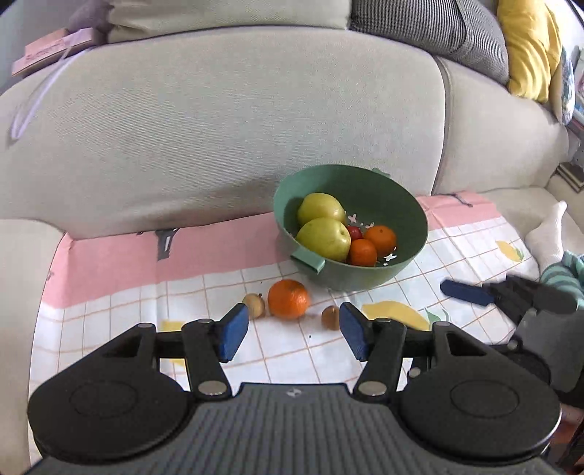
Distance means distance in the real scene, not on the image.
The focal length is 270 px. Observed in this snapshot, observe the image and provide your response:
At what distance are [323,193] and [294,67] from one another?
19.7cm

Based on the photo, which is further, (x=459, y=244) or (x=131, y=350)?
(x=459, y=244)

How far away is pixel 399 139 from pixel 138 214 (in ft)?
1.510

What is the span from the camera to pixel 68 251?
344 millimetres

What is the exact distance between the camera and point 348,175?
392mm

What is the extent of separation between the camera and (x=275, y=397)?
58mm

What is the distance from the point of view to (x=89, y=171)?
311 millimetres

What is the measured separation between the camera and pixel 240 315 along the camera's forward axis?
121 mm

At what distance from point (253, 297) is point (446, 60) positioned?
607 millimetres

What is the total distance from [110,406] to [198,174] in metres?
0.367

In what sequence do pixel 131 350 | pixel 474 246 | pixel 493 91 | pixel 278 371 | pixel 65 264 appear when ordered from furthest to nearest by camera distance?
1. pixel 493 91
2. pixel 474 246
3. pixel 65 264
4. pixel 278 371
5. pixel 131 350

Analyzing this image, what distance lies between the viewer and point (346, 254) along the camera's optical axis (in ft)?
1.042

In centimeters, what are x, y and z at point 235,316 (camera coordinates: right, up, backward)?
(-2.5, -3.2, -11.6)

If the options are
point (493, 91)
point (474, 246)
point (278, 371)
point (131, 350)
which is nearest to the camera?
point (131, 350)

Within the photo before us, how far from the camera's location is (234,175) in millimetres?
388

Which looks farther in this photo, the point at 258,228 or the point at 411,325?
the point at 258,228

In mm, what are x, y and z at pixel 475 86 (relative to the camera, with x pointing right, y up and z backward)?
(415, 357, -437)

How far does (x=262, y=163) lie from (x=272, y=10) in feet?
0.838

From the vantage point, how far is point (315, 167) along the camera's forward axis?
37.6 cm

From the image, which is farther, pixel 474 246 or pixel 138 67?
pixel 474 246

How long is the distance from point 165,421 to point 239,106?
37.7cm

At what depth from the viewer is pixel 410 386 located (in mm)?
58

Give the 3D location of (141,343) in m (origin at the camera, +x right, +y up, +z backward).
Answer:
(-0.051, -0.034, -0.077)
